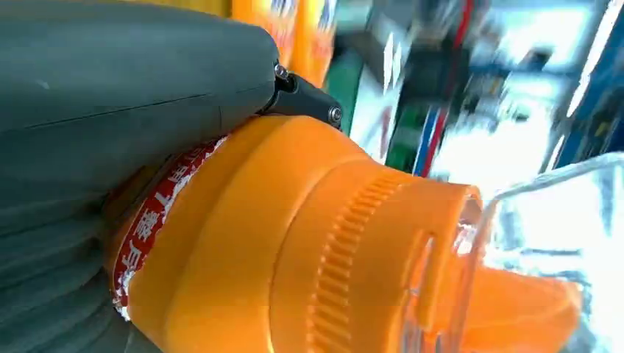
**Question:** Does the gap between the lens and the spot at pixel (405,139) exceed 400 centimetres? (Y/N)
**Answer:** N.

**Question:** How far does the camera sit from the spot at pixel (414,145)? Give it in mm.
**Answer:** 2291 millimetres.

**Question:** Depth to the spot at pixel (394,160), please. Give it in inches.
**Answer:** 89.0 inches.

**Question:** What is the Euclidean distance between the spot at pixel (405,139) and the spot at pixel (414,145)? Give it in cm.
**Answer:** 10.4 centimetres.

